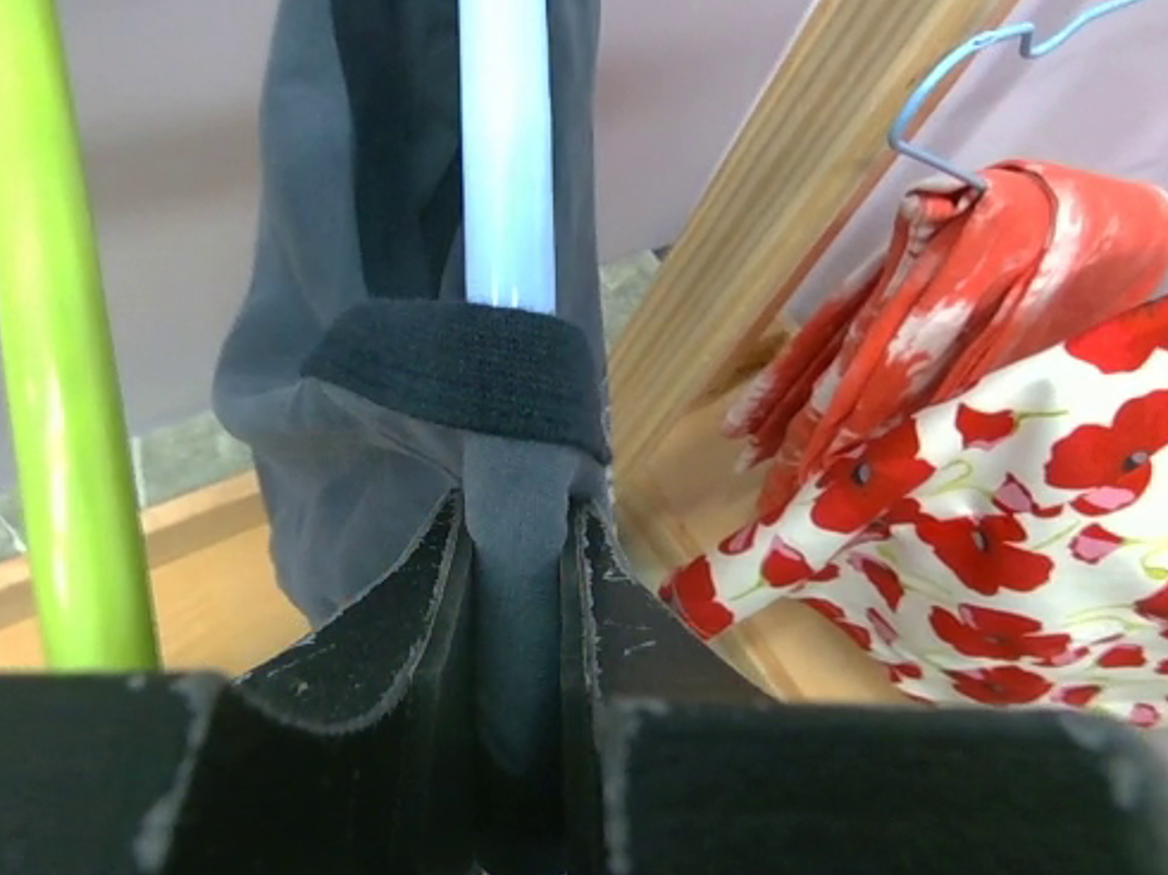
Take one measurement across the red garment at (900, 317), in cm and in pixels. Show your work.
Real span ≈ 25.8 cm
Endpoints: (728, 417), (1135, 183)
Apparent span = √((1135 - 728)² + (417 - 183)²) = 469 px
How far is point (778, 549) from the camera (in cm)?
41.3
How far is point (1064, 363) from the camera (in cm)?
32.7
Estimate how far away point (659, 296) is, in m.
0.422
